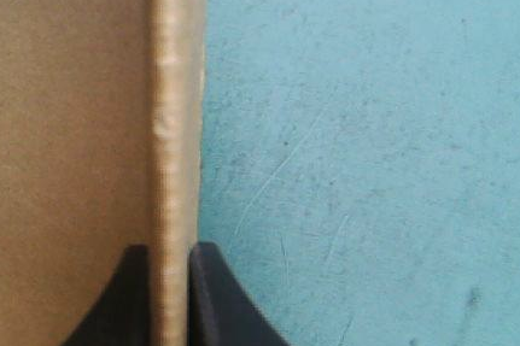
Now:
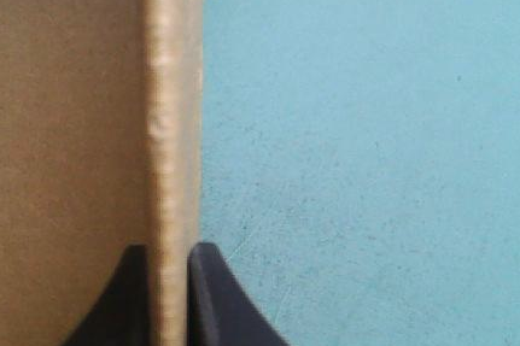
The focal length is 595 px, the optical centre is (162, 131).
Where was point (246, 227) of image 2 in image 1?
[288, 141]
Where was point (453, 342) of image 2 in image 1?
out of view
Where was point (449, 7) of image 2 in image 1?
out of view
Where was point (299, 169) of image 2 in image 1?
[357, 61]
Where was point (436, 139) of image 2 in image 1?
out of view
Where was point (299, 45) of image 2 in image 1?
out of view
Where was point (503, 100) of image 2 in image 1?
out of view
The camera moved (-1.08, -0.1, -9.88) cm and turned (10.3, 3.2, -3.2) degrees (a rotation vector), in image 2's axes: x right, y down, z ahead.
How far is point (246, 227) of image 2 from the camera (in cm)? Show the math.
Match in image 1: (288, 141)
Lens distortion: small
With the camera's turn undone = (288, 141) rotated by (-10.3, -3.2, 3.2) degrees = (252, 255)
Disparity in y = 255 - 227 = 28 px
Pixels from centre = 255 - 131 = 124 px
Depth = (focal length * move down - pixels from centre * move ahead) / disparity = (595 * (-0.1) - 124 * (-9.88)) / 28 = (-59.5 - (-1225.12)) / 28 = 1165.62 / 28 = 41.6 cm
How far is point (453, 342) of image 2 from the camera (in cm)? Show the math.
Match in image 1: out of view, so can't triangulate
Depth by eye ~ 39.1 cm
